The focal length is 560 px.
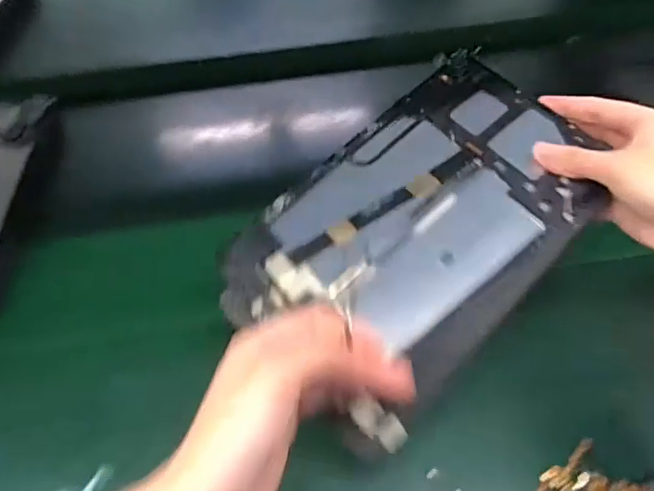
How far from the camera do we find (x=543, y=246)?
0.340 meters

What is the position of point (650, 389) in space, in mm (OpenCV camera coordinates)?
(253, 113, 437)

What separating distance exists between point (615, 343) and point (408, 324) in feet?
0.699

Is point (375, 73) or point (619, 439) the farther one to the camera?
point (375, 73)

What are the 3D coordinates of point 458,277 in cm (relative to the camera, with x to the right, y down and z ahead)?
(8.2, 2.0, 34.9)

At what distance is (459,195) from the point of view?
1.225ft

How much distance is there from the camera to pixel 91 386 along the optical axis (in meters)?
0.465

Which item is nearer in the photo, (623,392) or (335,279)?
(335,279)

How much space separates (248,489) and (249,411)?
1.23 inches

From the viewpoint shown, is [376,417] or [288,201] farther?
[288,201]

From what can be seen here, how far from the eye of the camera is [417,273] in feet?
1.178

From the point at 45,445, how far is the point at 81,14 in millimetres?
688

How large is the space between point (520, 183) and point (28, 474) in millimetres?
407

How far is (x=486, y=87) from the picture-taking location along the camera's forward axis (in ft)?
1.318

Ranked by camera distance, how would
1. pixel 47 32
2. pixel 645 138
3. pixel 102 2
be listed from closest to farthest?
pixel 645 138
pixel 47 32
pixel 102 2

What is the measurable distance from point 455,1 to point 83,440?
87.0cm

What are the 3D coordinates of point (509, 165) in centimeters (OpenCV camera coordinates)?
(12.0, -5.3, 37.0)

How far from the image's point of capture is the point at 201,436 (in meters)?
0.233

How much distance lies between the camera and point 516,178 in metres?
0.364

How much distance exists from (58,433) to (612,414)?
0.437m

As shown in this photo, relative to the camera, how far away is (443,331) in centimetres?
34.2

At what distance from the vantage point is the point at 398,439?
0.322 meters

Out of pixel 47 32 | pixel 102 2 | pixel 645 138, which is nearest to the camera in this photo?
pixel 645 138
